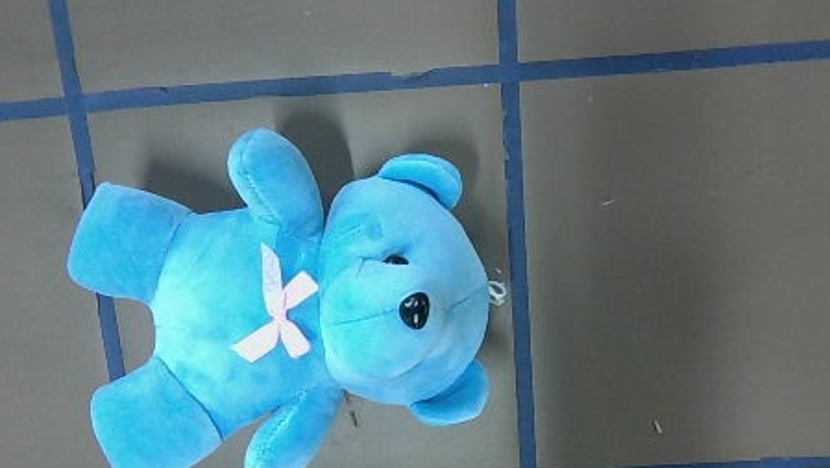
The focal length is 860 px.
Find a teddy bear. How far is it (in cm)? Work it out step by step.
Pixel: (283, 309)
Edges: (234, 143), (316, 451)
Size in the image = √((316 − 234)² + (451 − 143)²) = 319 px
Real size ≈ 15.6 cm
Depth = focal length × real size ÷ size in the image = 860 × 15.6 ÷ 319 = 42.1 cm
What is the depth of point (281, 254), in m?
0.419
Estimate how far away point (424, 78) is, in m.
0.456
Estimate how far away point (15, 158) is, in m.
0.471
